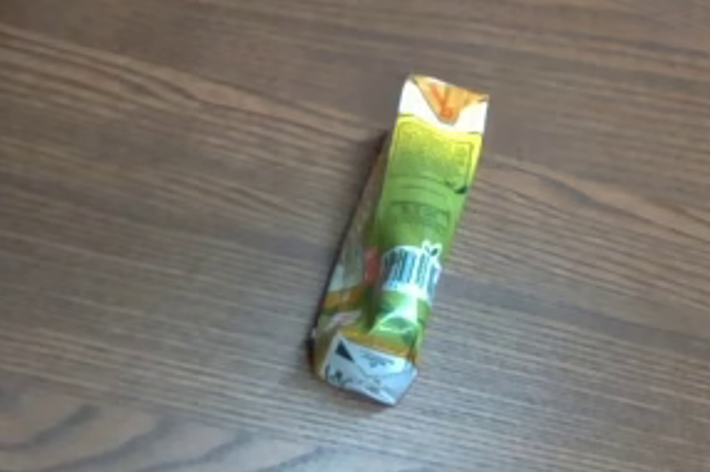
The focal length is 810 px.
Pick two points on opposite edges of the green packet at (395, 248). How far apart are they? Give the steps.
Physical size ≈ 14.1 cm
Edge pixels: (353, 392), (444, 82)
Size in the image = √((444 − 353)² + (392 − 82)²) = 323 px
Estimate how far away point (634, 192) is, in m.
0.427
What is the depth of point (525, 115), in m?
0.423
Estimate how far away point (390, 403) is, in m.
0.356
